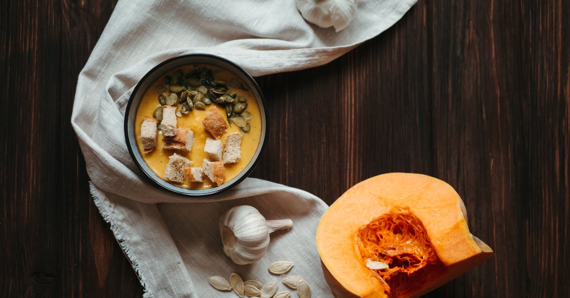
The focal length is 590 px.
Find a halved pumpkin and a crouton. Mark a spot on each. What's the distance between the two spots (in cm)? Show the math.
Halved pumpkin: pixel (396, 238), depth ~ 57.2 cm
Crouton: pixel (148, 134), depth ~ 56.6 cm
Gap in the image plane ~ 25.9 cm
Depth gap = 57.2 - 56.6 = 0.6 cm
Total distance = sqrt(gap in the image plane**2 + depth gap**2) = sqrt(25.9**2 + 0.6**2) = 25.9 cm
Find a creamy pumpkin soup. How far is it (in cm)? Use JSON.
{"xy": [197, 127], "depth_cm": 58.4}
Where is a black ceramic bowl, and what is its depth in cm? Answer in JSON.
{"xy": [160, 73], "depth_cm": 58.8}
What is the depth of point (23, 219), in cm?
62.1
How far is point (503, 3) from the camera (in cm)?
63.9
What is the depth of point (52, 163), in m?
0.622
